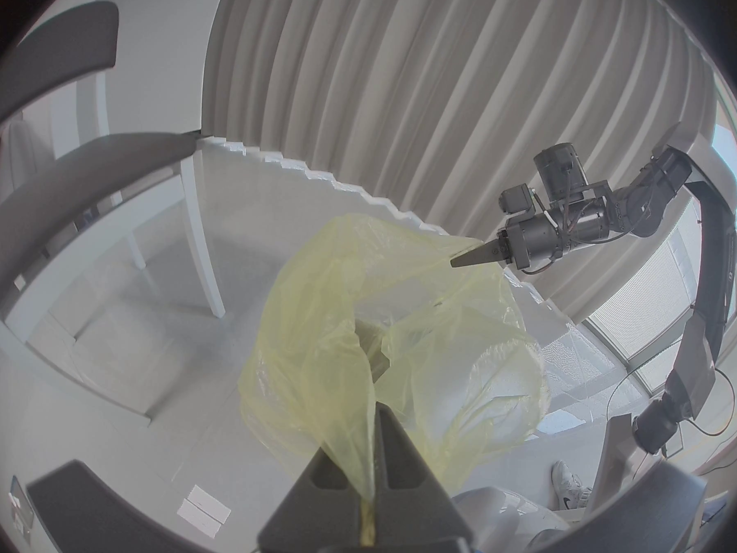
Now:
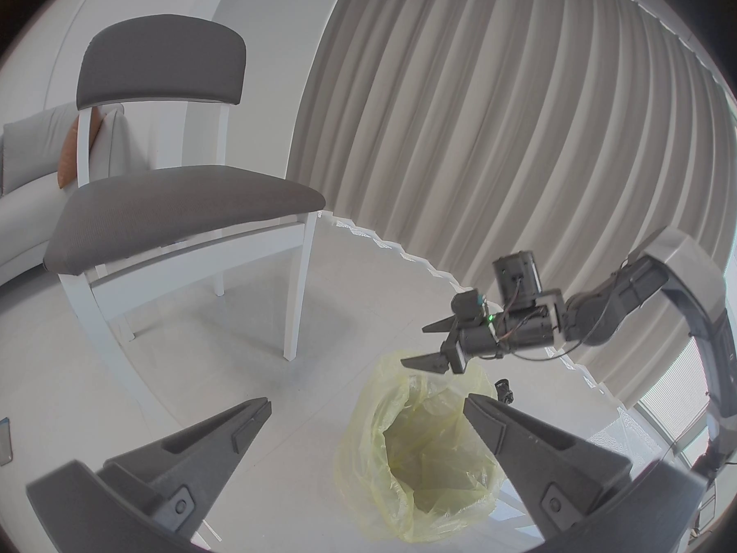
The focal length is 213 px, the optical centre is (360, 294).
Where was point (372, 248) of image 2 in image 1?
[301, 180]
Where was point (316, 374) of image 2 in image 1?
[248, 324]
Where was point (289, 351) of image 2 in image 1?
[216, 308]
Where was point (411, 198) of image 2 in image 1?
[340, 122]
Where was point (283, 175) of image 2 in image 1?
[199, 117]
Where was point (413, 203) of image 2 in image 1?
[342, 127]
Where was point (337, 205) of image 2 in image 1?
[262, 138]
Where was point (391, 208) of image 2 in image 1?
[318, 135]
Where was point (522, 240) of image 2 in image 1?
[460, 160]
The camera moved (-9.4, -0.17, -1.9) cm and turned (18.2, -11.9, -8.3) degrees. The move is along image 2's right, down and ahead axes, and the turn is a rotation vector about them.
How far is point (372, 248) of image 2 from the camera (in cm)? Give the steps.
Match in image 1: (301, 180)
Lens distortion: too large to triangulate
Depth ≈ 144.8 cm
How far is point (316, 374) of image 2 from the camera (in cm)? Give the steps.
Match in image 1: (248, 324)
Lens distortion: too large to triangulate
Depth ≈ 57.5 cm
